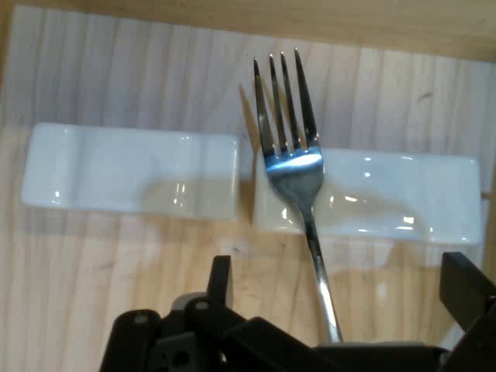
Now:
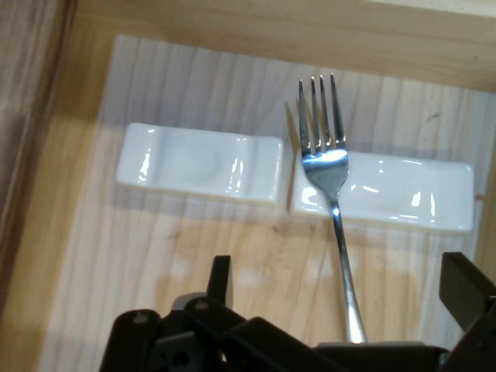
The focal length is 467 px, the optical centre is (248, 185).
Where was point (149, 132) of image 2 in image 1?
[64, 132]
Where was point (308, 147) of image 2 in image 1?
[271, 146]
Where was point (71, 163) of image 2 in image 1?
out of view
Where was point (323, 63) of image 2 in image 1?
[285, 33]
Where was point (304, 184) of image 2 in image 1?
[268, 193]
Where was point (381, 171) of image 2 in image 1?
[367, 174]
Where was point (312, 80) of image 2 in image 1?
[271, 58]
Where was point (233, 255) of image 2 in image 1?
[184, 285]
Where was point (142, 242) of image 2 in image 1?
[67, 276]
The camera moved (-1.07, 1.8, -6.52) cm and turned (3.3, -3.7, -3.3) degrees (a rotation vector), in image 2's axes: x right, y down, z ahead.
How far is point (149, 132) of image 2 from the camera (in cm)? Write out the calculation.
Match in image 1: (64, 132)
Lens distortion: small
With the camera's turn undone = (64, 132) rotated by (-3.3, 3.7, 3.3) degrees = (101, 151)
Parallax in x = 101 - 149 = -48 px
Pixels from centre = 101 - 248 = -147 px
Depth = (focal length · move right - pixels from centre · move ahead) / parallax = (467 · (-1.07) - (-147) · (-6.52)) / (-48) = (-499.69 - 958.44) / (-48) = -1458.13 / (-48) = 30.4 cm
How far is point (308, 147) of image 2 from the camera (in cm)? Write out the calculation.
Match in image 1: (271, 146)
Lens distortion: small
With the camera's turn undone = (271, 146) rotated by (-3.3, 3.7, 3.3) degrees = (303, 175)
Parallax in y = 175 - 147 = 28 px
Pixels from centre = 175 - 185 = -10 px
Depth = (focal length · move down - pixels from centre · move ahead) / parallax = (467 · 1.8 - (-10) · (-6.52)) / 28 = (840.6 - 65.2) / 28 = 775.4 / 28 = 27.7 cm
